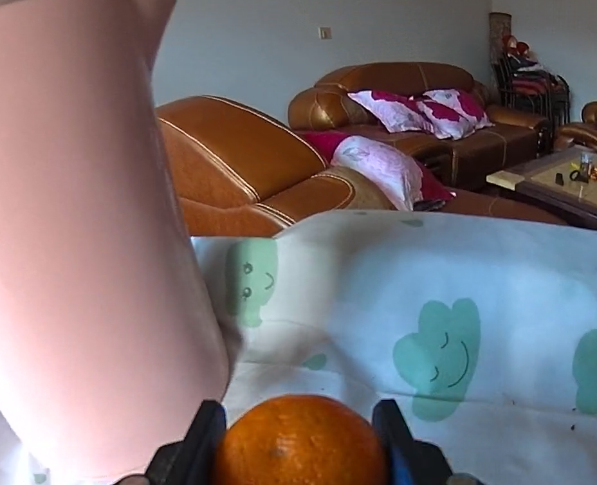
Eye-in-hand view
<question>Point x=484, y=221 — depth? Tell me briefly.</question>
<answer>Maybe 21.6 cm.</answer>
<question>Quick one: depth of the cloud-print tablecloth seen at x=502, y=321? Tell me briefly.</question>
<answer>Close to 17.5 cm.</answer>
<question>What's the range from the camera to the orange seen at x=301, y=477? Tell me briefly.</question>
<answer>Roughly 7.8 cm from the viewpoint.</answer>
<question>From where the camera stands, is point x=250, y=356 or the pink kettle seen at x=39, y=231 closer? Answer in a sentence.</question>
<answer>The pink kettle seen at x=39, y=231 is the nearer one.</answer>
